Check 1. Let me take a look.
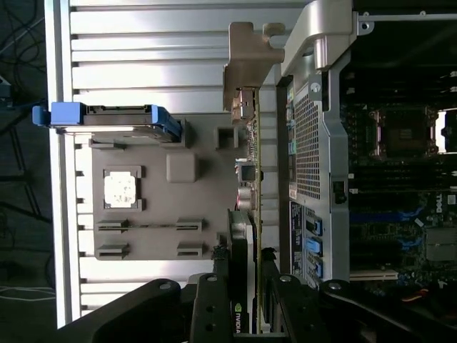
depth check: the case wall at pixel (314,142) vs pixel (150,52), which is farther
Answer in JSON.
{"answer": "pixel (150,52)"}
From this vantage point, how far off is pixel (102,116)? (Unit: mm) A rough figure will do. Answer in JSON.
{"answer_mm": 254}
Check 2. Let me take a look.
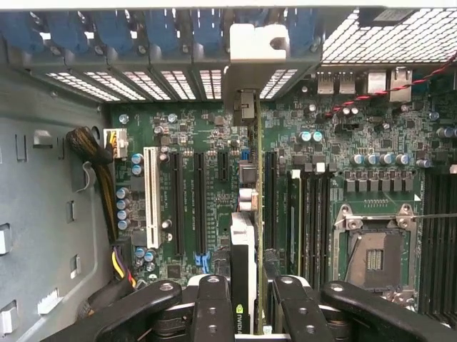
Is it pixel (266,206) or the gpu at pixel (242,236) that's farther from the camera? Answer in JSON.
{"answer": "pixel (266,206)"}
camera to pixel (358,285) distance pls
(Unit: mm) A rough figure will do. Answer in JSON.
{"answer_mm": 254}
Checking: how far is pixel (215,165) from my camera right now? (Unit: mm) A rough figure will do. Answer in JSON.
{"answer_mm": 246}
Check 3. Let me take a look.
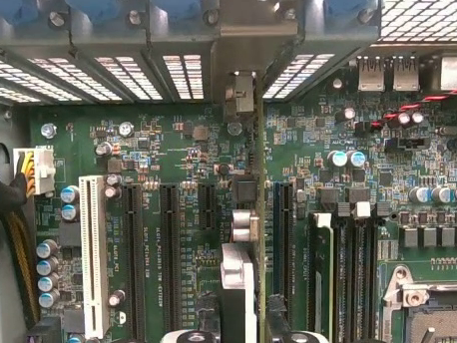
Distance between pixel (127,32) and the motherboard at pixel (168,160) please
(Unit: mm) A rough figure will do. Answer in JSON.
{"answer_mm": 113}
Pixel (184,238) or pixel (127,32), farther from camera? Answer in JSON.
{"answer": "pixel (184,238)"}
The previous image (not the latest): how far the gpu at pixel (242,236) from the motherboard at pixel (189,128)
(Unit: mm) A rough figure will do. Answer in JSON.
{"answer_mm": 136}
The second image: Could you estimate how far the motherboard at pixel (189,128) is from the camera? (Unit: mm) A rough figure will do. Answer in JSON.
{"answer_mm": 243}
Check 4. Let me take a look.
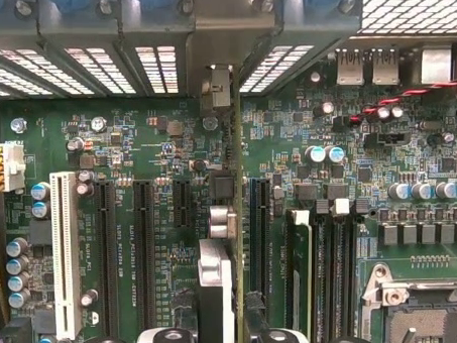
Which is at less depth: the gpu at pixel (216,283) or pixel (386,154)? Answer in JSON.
{"answer": "gpu at pixel (216,283)"}
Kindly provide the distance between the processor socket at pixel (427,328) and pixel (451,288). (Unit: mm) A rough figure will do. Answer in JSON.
{"answer_mm": 25}
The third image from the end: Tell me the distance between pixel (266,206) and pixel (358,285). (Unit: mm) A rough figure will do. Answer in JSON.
{"answer_mm": 112}
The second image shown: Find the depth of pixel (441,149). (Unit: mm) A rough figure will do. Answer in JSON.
{"answer_mm": 248}
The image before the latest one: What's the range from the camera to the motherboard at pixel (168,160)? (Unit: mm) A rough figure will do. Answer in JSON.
{"answer_mm": 214}
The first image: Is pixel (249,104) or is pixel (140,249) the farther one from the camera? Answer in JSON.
{"answer": "pixel (140,249)"}
